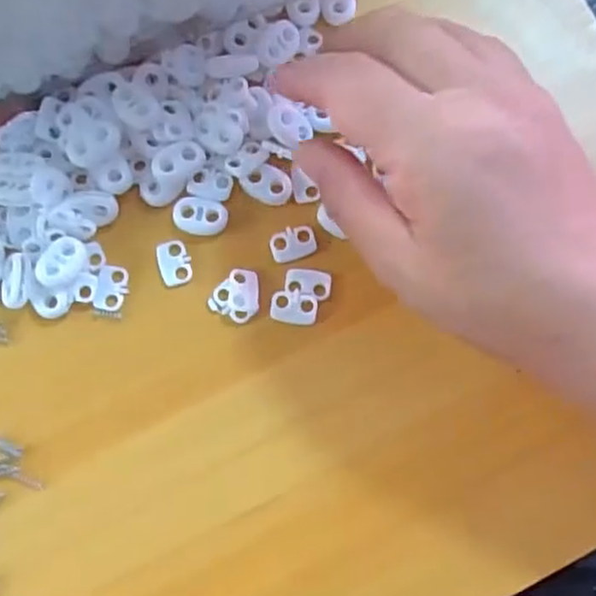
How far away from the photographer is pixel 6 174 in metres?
0.263

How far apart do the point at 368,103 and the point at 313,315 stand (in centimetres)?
9.7

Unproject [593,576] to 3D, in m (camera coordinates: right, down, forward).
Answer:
(0.154, 0.145, 0.347)

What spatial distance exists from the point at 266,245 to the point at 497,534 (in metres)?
0.143

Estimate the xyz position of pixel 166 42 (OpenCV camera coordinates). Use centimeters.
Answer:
(-5.5, -10.7, 27.7)

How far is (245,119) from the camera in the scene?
272 mm

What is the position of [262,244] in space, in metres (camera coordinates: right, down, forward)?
(-0.014, -0.022, 0.274)

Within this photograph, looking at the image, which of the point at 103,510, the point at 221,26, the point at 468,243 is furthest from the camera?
the point at 221,26

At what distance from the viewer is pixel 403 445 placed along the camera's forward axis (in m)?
0.258

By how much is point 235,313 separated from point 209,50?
0.376 feet

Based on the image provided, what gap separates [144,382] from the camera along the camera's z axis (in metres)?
0.262

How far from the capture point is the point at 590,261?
18.6 cm

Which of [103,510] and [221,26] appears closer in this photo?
[103,510]

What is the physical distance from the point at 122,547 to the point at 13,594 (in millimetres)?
45

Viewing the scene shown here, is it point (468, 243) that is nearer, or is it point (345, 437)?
point (468, 243)

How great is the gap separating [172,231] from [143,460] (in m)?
0.092

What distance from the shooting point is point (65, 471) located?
25.3cm

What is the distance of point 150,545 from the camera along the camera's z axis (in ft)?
0.818

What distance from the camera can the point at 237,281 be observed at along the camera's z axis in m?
0.268

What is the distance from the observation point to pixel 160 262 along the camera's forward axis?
272 mm

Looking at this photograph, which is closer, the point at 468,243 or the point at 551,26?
the point at 468,243

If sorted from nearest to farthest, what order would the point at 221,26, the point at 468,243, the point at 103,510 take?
the point at 468,243 < the point at 103,510 < the point at 221,26
